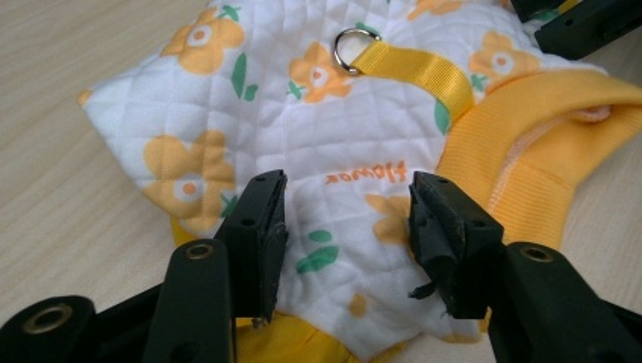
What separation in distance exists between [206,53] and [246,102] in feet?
0.062

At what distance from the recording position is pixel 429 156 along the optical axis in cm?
11.4

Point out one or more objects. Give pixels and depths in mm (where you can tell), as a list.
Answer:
- metal d-ring [349, 50]
- yellow webbing strap [420, 68]: 122 mm

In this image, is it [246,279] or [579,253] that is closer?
[246,279]

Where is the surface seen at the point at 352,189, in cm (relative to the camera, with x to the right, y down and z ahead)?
(0.9, 0.3, 9.6)

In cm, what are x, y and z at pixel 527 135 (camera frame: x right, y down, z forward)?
(7.6, -1.7, 11.8)

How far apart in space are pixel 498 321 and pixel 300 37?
0.111 m

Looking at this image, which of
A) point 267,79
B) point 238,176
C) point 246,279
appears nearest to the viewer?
point 246,279

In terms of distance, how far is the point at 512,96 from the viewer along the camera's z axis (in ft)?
0.391

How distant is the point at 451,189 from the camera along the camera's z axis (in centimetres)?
8.2

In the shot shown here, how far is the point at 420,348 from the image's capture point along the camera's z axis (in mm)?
106

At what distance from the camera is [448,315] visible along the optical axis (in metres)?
0.078

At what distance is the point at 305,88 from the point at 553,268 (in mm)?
98

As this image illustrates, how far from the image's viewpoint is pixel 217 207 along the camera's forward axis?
9.2 cm

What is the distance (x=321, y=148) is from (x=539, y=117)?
79mm

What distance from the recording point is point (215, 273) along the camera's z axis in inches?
2.31

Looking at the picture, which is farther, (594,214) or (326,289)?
(594,214)

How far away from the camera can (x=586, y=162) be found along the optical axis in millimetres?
122
